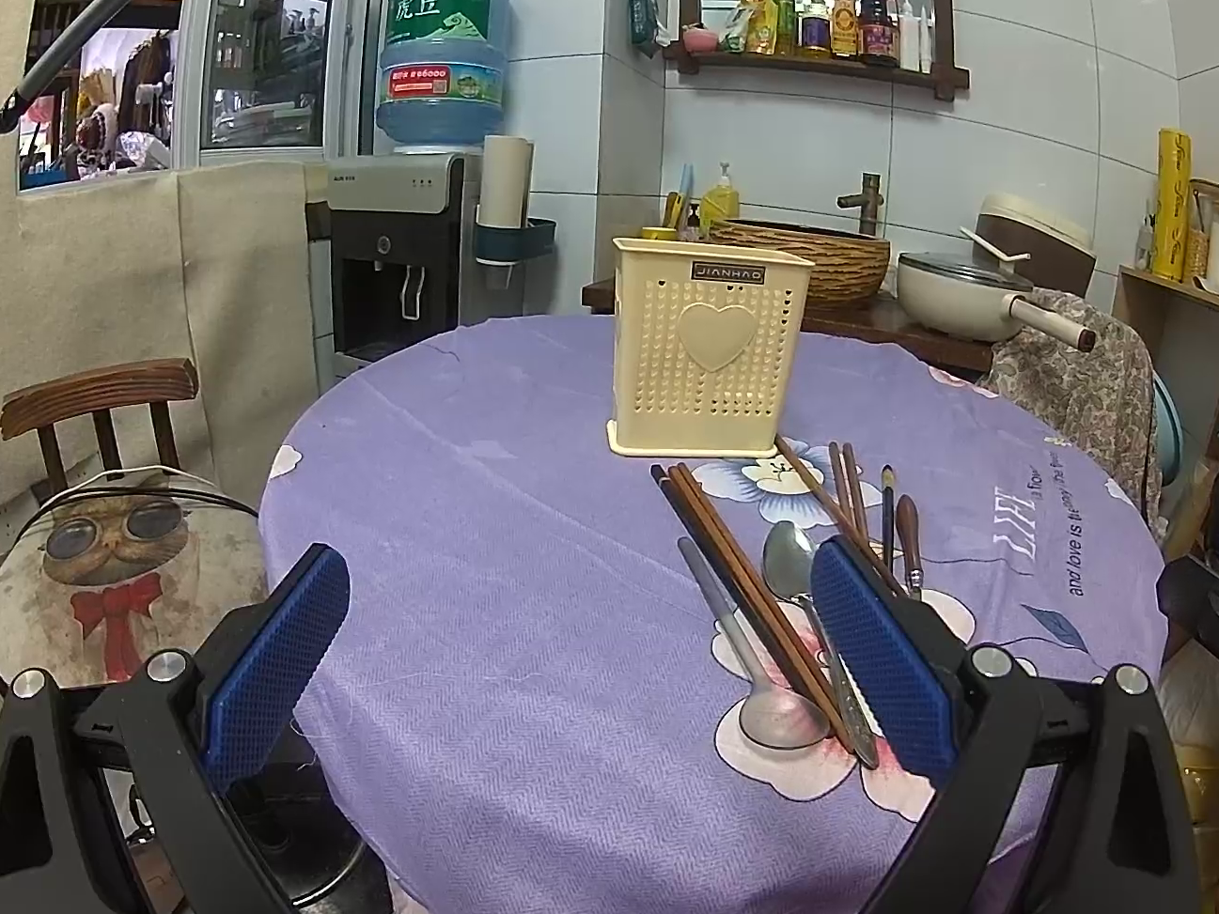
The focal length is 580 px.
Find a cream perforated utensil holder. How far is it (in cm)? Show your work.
Pixel: (710, 348)
Edges: (614, 345), (793, 355)
Apparent size = √((793 - 614)² + (355 - 345)²) = 179 px
Real size ≈ 13.3 cm
Distance = focal length × real size / apparent size = 580 × 13.3 / 179 = 43.1 cm
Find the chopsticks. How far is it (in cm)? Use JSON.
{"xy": [732, 574], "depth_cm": 29.2}
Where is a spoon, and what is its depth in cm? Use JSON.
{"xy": [771, 714], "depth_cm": 20.1}
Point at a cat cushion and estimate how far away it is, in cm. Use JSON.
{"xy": [121, 574], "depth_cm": 36.1}
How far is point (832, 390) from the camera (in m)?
0.581
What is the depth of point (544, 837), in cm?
15.0
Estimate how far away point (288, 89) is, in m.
0.997
